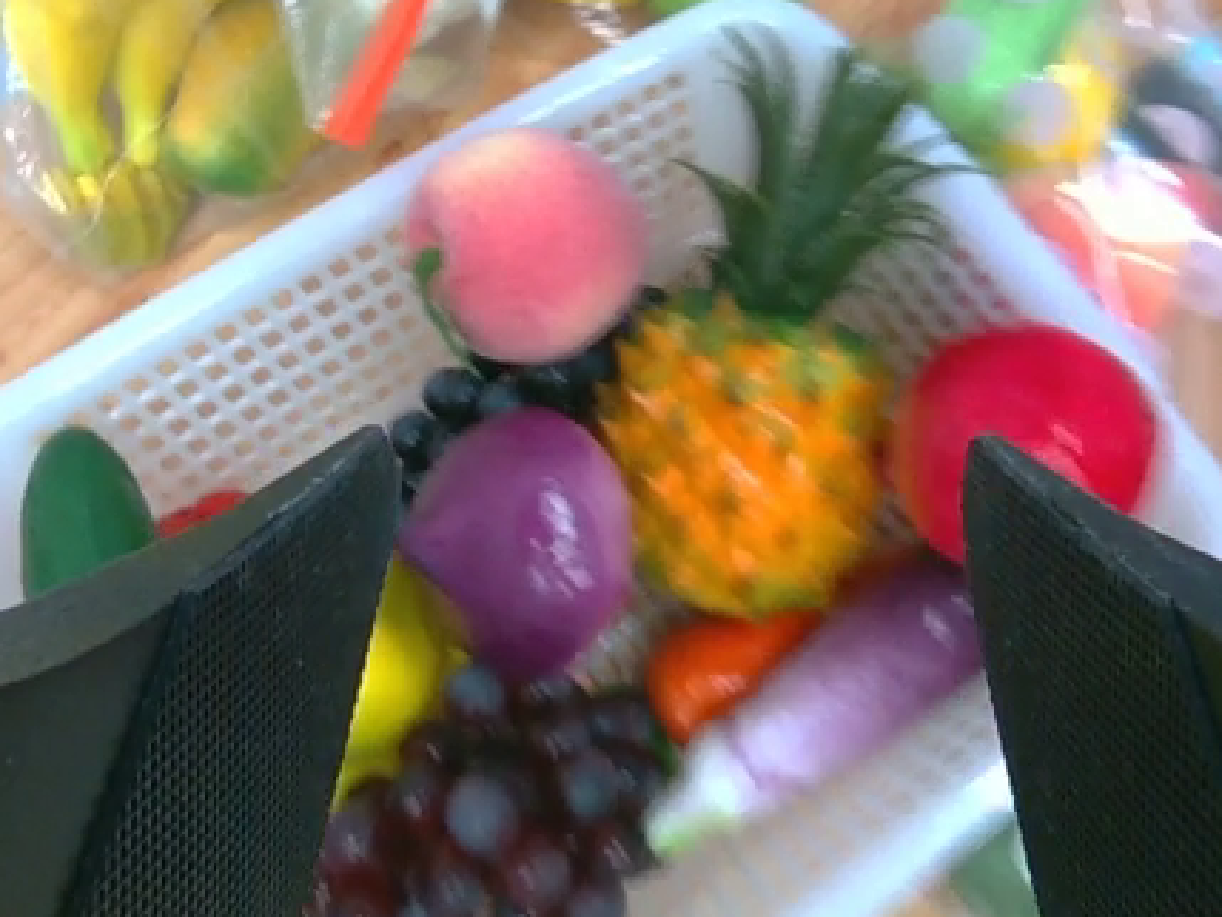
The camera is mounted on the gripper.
If the pineapple started tipping sideways toward the peach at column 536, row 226, which side of the pineapple, right or left as the camera sees it, would need a brace? Answer: left
Would the left-right distance between the peach and the pineapple start shrinking if the peach rolled toward the left of the picture? Answer: no
